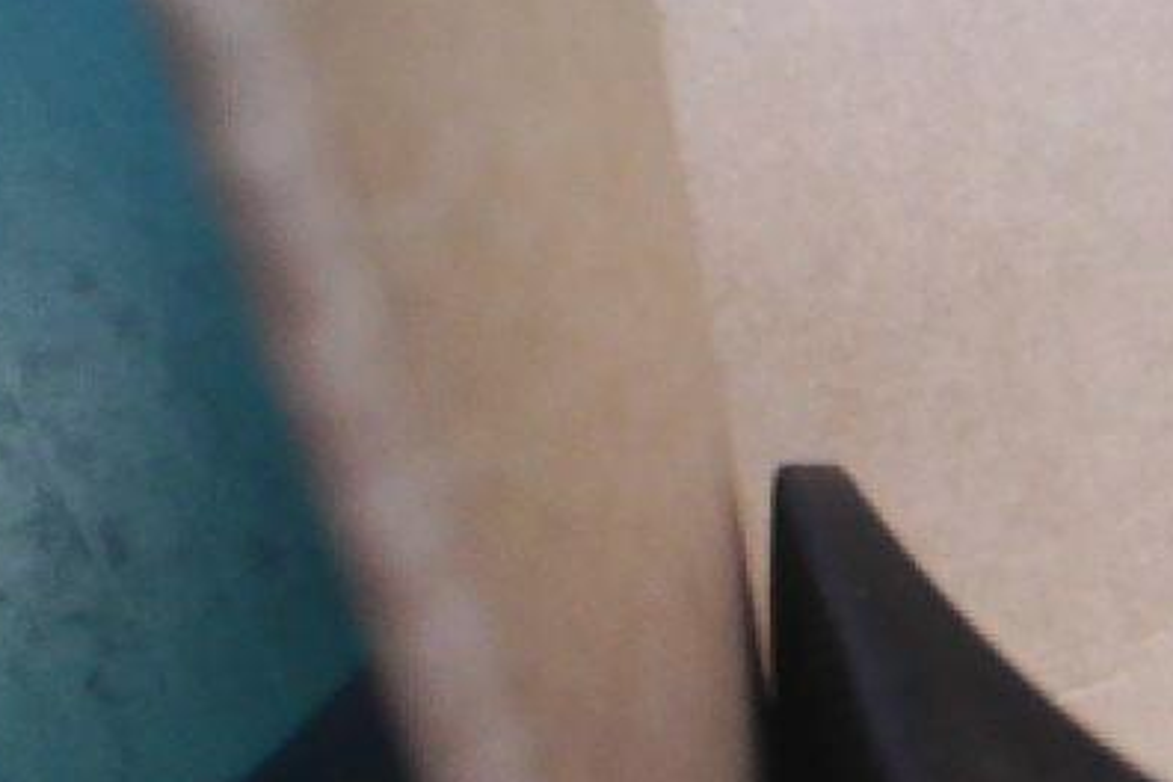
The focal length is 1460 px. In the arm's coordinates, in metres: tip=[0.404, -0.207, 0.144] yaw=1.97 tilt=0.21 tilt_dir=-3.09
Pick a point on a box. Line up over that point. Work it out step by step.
Box: at (1112, 4)
Going straight down, the gripper lands at: (632, 383)
Offset right in the image ≈ 0.056 m
Offset up in the image ≈ 0.044 m
Image right, in the arm's axes = (cos(yaw), sin(yaw)) = (cos(1.97), sin(1.97)) = (-0.389, 0.921)
Image up, in the arm's axes = (-sin(yaw), cos(yaw)) = (-0.921, -0.389)
Move = offset right · image right + offset up · image up = 0.056 · (-0.389, 0.921) + 0.044 · (-0.921, -0.389) = (-0.062, 0.034) m
Goal = tip + move = (0.404, -0.207) + (-0.062, 0.034) = (0.342, -0.173) m
Length of the move = √((-0.062)² + 0.034²) = 0.071 m
Lined up to begin with (within 0.02 m)? 0.071 ≥ 0.02, so no
